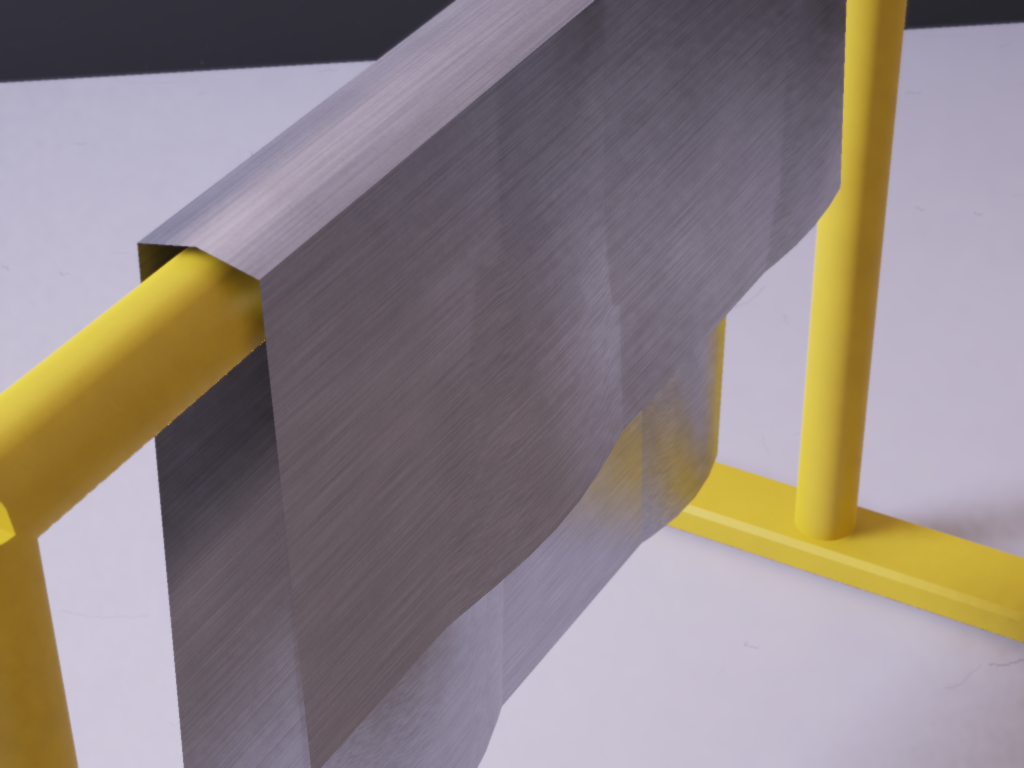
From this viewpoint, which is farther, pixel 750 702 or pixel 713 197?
pixel 750 702

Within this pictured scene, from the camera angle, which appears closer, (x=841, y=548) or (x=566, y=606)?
(x=566, y=606)

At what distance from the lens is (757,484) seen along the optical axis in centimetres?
74.7

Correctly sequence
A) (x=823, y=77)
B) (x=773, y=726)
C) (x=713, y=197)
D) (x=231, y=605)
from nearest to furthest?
(x=231, y=605)
(x=713, y=197)
(x=823, y=77)
(x=773, y=726)

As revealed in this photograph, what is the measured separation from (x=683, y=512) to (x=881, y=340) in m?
0.143

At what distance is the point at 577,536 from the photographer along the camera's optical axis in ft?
1.905

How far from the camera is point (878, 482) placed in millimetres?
766

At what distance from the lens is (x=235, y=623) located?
1.413ft

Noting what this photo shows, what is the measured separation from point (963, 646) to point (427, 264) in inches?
14.02

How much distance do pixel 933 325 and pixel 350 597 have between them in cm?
48.6

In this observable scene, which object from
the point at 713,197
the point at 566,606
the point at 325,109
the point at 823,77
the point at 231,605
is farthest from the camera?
the point at 566,606

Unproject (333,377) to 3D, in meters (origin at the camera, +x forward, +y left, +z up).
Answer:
(0.377, 0.031, 0.001)

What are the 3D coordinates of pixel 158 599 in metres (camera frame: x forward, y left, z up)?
(0.721, 0.116, -0.071)

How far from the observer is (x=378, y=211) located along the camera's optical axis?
0.376 metres

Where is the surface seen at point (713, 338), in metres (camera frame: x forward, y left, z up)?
(0.619, -0.057, 0.013)

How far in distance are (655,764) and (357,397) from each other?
30.0cm

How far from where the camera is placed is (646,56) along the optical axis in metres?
0.458

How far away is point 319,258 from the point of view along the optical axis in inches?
14.27

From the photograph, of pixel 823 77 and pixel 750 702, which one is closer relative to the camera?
pixel 823 77

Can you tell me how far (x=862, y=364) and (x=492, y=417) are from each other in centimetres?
27.4

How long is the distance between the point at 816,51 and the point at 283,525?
0.196 metres

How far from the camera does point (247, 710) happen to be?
1.468 feet

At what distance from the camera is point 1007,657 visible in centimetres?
69.2
